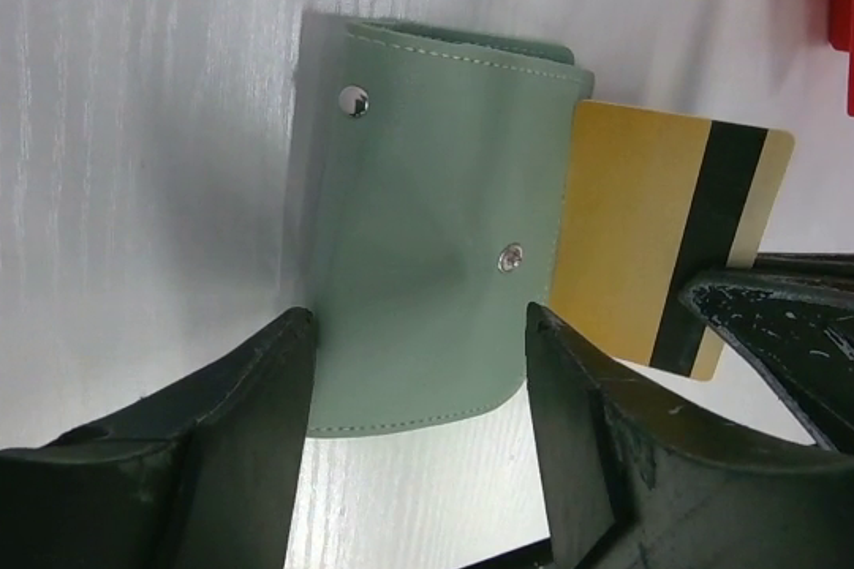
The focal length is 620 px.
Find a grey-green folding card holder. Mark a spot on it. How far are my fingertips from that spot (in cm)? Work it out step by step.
Where the fingertips would meet: pixel (418, 322), depth ≈ 14.9 cm
Grey-green folding card holder: pixel (446, 158), depth ≈ 14.9 cm
Ahead = object depth - fingertip depth = 14.9 - 14.9 = 0.0 cm
Right of the fingertips ≈ 0.7 cm
Down from the fingertips ≈ -3.9 cm
Distance = sqrt(ahead^2 + right^2 + down^2) = sqrt(0.0^2 + 0.7^2 + (-3.9)^2) = 4.0 cm
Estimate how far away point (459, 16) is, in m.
0.15
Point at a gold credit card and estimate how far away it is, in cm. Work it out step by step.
Location: (671, 193)
Opposite edges: (561, 226), (753, 257)
Size in pixels = sqrt((753 - 561)^2 + (257 - 226)^2) = 194 px
Actual size ≈ 5.2 cm
Distance from the camera = focal length * actual size / size in pixels = 620 * 5.2 / 194 = 16.6 cm
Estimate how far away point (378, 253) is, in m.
0.15
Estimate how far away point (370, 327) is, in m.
0.16
